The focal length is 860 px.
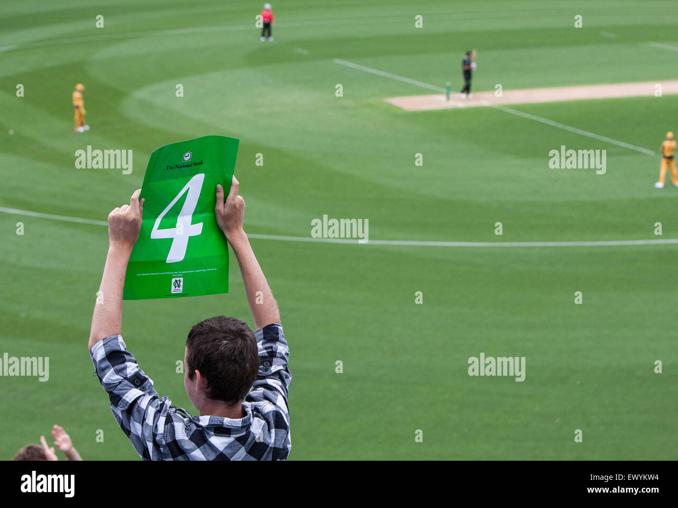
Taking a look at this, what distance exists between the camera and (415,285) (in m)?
17.0

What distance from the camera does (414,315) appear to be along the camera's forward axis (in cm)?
1578

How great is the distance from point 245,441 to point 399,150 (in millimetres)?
23313

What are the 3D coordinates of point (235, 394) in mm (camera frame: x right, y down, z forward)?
(-507, 689, 4204)

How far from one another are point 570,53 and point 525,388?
32273 mm

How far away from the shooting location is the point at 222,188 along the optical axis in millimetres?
4758

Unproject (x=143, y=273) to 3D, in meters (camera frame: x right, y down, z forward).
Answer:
(-1.08, 0.11, 4.72)

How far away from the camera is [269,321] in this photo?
16.0 ft

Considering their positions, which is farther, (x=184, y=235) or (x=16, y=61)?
(x=16, y=61)

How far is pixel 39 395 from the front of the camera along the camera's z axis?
43.2 ft

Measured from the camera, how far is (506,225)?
20559 mm

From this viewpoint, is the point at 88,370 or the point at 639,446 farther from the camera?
the point at 88,370

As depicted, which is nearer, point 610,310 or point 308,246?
point 610,310

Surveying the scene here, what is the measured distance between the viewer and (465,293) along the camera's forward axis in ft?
54.5

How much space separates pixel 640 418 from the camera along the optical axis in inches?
487

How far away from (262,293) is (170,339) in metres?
10.4

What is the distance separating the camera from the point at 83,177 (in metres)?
24.3

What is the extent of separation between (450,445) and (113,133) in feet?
67.6

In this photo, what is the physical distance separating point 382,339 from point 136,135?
1667cm

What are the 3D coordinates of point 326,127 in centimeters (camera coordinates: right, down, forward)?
(-43, -441, 2983)

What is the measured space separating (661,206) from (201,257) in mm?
19162
